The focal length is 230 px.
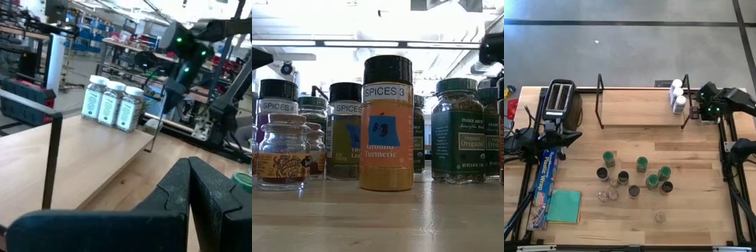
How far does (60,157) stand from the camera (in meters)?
0.397

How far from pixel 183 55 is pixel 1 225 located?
1.630ft

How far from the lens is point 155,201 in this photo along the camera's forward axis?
0.207 ft

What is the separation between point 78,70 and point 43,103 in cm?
222.6

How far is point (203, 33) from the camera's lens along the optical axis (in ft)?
1.761

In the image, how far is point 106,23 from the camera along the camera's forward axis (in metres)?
4.096

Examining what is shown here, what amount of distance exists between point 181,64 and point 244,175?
34.6 cm

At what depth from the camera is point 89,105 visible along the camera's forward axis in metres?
0.584

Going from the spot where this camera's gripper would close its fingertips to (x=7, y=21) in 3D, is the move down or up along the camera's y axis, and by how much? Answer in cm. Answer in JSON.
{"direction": "up", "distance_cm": 143.1}

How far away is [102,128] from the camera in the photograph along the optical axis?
1.852 feet

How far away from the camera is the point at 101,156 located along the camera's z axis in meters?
0.430

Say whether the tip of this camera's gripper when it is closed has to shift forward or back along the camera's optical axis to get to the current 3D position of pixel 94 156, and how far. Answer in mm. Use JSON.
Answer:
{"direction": "forward", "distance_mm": 318}

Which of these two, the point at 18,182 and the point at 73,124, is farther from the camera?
the point at 73,124

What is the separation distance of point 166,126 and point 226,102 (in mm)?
225

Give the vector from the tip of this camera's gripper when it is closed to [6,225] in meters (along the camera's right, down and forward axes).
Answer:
(-0.149, 0.082, 0.146)

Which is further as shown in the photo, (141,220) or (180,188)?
(180,188)

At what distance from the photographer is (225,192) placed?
0.211 ft

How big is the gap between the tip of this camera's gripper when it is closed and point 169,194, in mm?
43

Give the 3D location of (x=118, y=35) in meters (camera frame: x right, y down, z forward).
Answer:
(-0.128, -1.607, 4.100)

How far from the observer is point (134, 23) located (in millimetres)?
3991

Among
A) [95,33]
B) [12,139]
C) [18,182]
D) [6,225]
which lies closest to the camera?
[6,225]

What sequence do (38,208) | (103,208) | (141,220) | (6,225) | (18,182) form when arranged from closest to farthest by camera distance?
(141,220) → (6,225) → (38,208) → (18,182) → (103,208)

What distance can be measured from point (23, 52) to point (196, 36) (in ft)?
11.040

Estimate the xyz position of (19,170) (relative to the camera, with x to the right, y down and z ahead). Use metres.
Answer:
(-0.144, 0.061, 0.340)

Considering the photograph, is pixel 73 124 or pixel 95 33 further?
pixel 95 33

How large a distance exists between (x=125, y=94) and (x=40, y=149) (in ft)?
0.809

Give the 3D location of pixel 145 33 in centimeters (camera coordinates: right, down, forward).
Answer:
(35.7, -162.3, 396.3)
